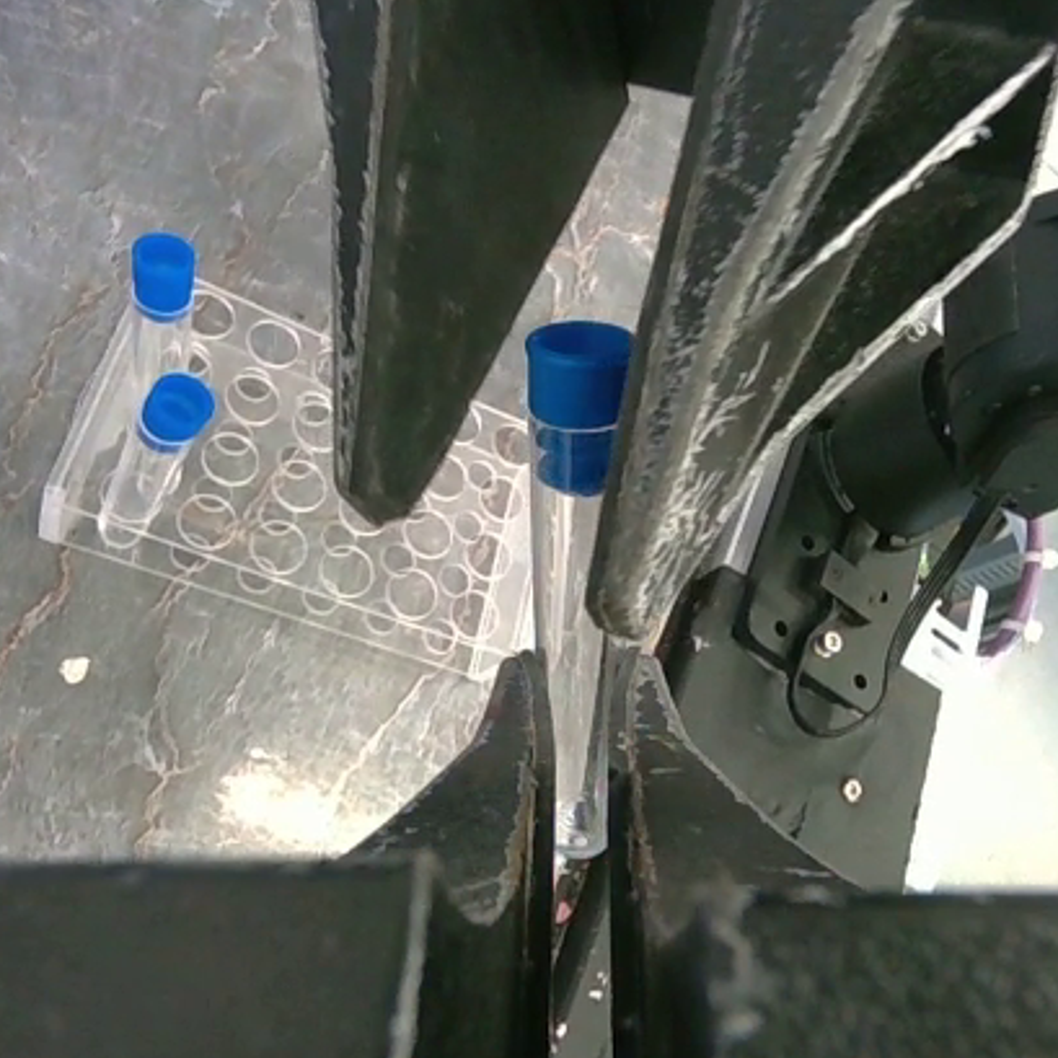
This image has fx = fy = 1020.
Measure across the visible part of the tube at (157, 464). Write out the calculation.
Physical size ≈ 1.7 cm
Edge pixels: (121, 446), (179, 475)
Size in pixels = √((179 - 121)² + (475 - 446)²) = 65 px
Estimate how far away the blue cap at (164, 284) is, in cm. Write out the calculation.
Physical size ≈ 1.8 cm
Edge pixels: (164, 234), (164, 319)
Size in pixels = 319 - 234 = 85 px
Distance = focal length × physical size / size in pixels = 1020 × 1.8 / 85 = 21.6 cm
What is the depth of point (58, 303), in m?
0.29
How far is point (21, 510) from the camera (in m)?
0.27
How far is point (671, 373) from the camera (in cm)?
9.9
